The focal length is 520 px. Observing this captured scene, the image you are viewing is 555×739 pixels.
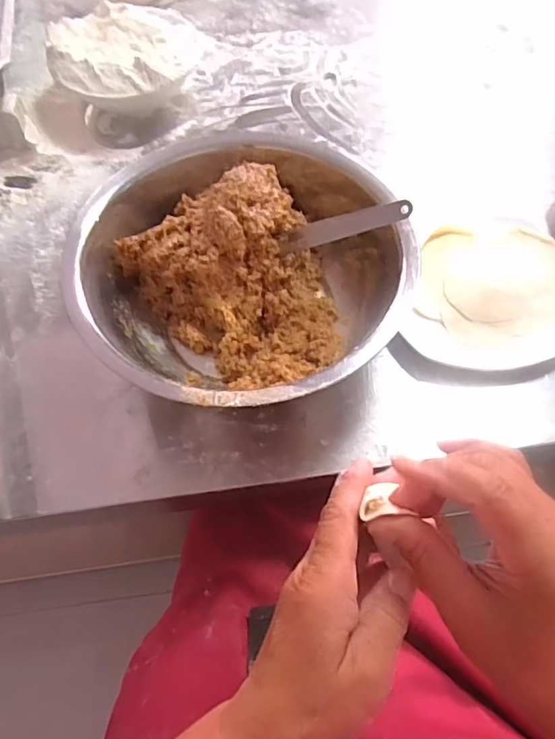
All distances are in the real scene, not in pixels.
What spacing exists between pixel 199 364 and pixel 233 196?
0.146 meters

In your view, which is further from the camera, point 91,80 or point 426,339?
point 91,80

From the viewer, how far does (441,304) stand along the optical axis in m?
0.488

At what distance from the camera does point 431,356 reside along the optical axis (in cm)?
46.9

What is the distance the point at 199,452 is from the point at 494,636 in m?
0.272

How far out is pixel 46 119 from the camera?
26.23 inches

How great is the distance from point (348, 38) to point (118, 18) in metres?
0.294

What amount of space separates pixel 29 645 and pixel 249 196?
1137 millimetres

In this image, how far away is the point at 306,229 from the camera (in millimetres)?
450

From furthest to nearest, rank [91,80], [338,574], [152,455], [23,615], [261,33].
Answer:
[23,615] > [261,33] > [91,80] > [152,455] > [338,574]

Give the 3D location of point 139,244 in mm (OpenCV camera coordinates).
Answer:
(-122, -108, 468)

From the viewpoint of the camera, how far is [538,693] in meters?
0.217

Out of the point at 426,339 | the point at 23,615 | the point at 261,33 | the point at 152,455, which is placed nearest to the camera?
the point at 152,455

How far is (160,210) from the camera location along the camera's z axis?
1.822ft

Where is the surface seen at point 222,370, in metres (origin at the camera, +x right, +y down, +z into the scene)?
(-0.049, 0.003, 0.464)

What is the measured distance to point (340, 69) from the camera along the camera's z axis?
0.699 metres

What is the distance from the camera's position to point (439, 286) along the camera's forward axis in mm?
498

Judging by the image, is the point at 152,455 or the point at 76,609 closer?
the point at 152,455

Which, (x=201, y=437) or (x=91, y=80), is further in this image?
(x=91, y=80)

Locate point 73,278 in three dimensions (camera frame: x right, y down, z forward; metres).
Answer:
(-0.165, -0.072, 0.427)

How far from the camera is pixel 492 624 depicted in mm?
216

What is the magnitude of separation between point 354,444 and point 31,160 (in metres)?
0.493

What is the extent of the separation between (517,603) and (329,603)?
0.256 ft
